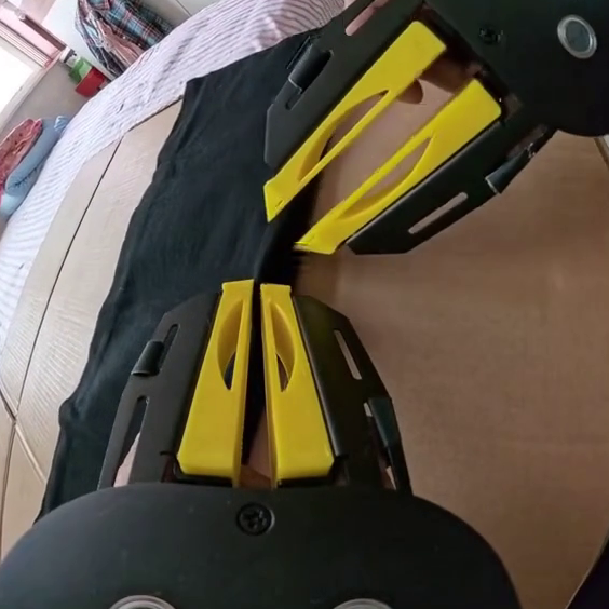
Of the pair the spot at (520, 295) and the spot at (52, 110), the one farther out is the spot at (52, 110).
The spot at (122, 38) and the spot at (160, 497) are 2.778 m apart.
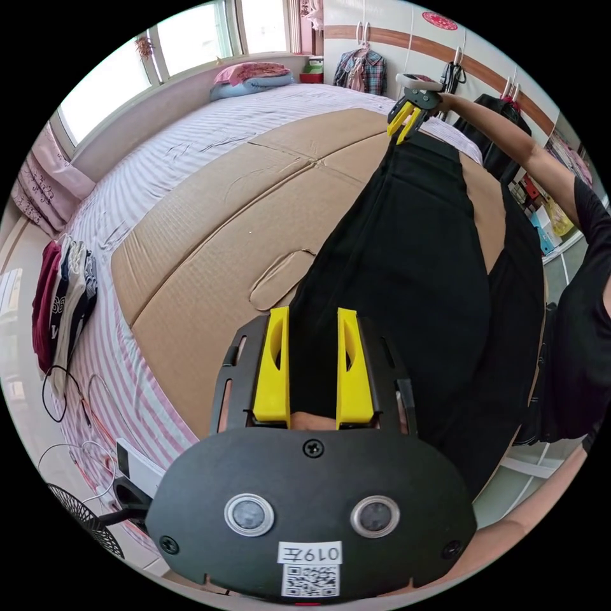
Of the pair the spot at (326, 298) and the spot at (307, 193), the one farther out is the spot at (307, 193).
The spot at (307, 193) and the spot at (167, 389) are 0.443 m apart.
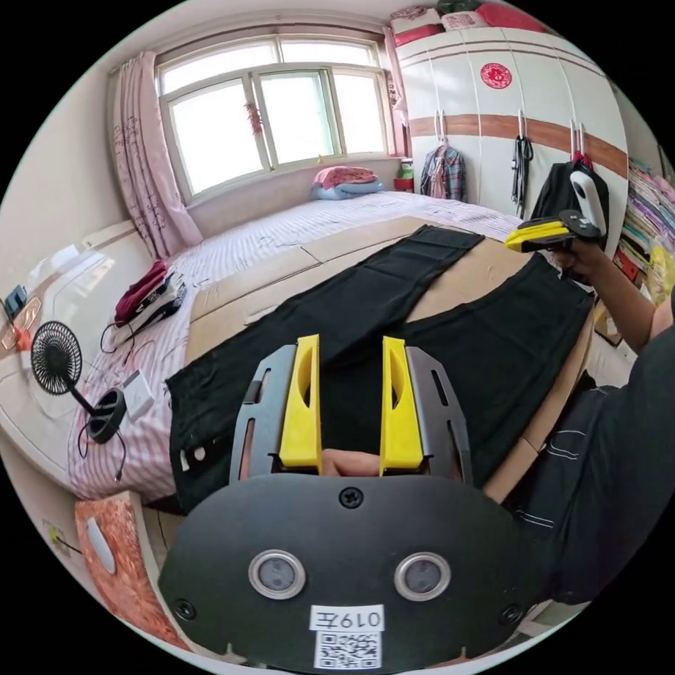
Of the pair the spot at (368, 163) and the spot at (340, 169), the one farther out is the spot at (368, 163).
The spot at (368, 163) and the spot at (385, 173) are 0.344 m apart.
